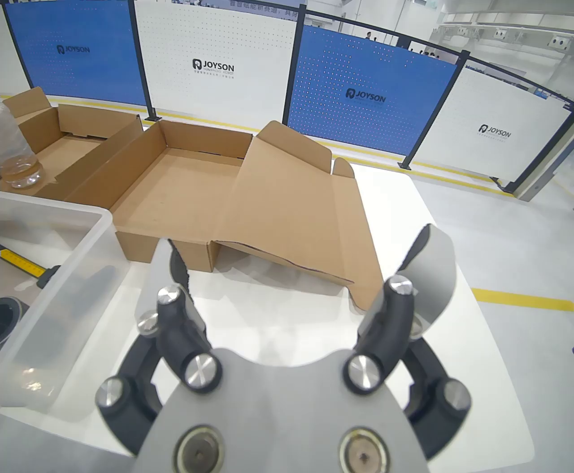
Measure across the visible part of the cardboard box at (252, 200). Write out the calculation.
Real size ≈ 48.4 cm
Edges: (99, 168), (367, 225)
Size in pixels = sqrt((367 - 99)^2 + (225 - 168)^2) = 274 px
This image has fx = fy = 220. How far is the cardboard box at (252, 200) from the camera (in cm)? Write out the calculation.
Distance from the camera = focal length * real size / size in pixels = 220 * 48.4 / 274 = 38.9 cm
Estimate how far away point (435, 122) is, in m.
2.08
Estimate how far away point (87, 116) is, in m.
0.46
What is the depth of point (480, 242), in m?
1.62
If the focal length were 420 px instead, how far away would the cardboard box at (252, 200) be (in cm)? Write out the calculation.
Distance from the camera = focal length * real size / size in pixels = 420 * 48.4 / 274 = 74.2 cm
